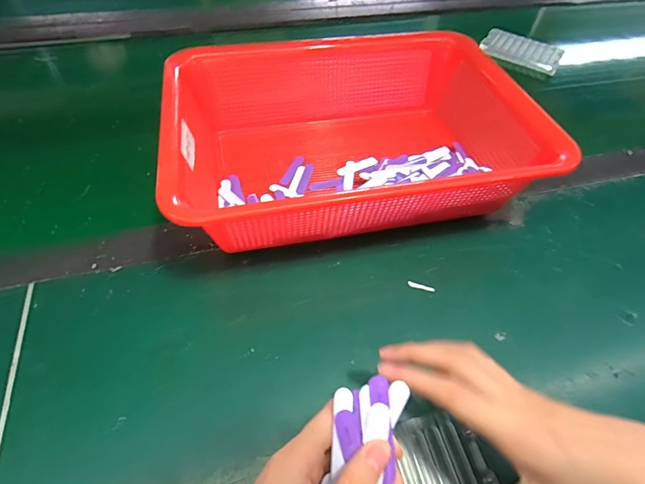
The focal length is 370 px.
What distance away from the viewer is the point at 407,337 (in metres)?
0.33

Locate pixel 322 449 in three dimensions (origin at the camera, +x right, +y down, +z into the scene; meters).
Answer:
(0.000, 0.095, 0.172)

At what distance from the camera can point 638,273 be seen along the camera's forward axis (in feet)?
1.25

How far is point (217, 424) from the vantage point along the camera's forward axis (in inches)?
10.97

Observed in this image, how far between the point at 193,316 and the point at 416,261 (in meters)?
0.22

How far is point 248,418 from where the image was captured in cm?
28.4

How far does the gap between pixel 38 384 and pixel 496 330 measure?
14.96 inches

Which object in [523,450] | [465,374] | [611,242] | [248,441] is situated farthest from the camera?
[611,242]

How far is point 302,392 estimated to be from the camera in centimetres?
29.6

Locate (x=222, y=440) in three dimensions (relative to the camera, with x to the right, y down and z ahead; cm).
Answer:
(-7.3, 14.5, 27.3)

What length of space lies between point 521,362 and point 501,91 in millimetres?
288

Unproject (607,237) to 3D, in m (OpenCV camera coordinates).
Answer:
(0.311, -0.005, 0.409)

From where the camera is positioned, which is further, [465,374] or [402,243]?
[402,243]

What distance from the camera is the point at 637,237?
416mm

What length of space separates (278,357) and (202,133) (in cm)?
27.9

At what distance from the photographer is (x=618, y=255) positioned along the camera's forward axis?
39.5 cm

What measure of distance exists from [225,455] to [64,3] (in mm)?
1086

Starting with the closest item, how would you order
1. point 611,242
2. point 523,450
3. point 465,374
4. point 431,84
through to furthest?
point 523,450, point 465,374, point 611,242, point 431,84

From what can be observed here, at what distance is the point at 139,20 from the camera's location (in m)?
0.66

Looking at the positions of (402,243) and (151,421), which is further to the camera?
(402,243)

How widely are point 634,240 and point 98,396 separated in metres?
0.54

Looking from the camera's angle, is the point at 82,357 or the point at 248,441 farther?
the point at 82,357

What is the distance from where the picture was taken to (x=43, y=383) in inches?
11.45
